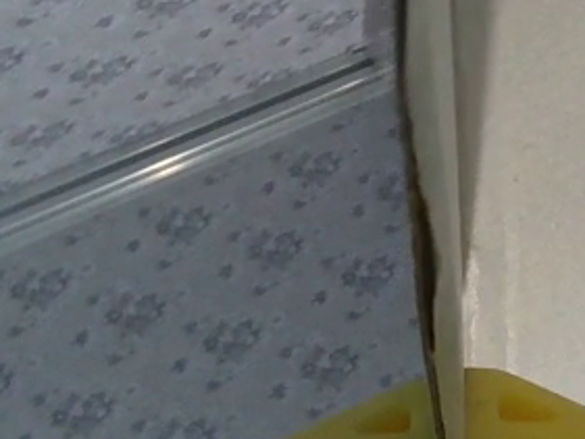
Estimate the distance from the camera to the spot at 32,30. Answer: 58.2 centimetres
what is distance of the spot at 388,198 to the camera Answer: 77.1 centimetres
depth of the spot at 11,356 Answer: 75.0 centimetres
Find out if the spot at 94,223 is farther than 50 centimetres from the camera
(yes/no) Answer: Yes
Guess how far the spot at 209,248 is from the lens. Answer: 76.8 centimetres
How far is the spot at 1,327 from me, looking through this camera? Answer: 75.9 centimetres
What's the z-distance of the spot at 298,105 from the camera? Answer: 79.0 centimetres
How far is the spot at 94,223 away from the spot at 388,198? Answer: 26.6 centimetres
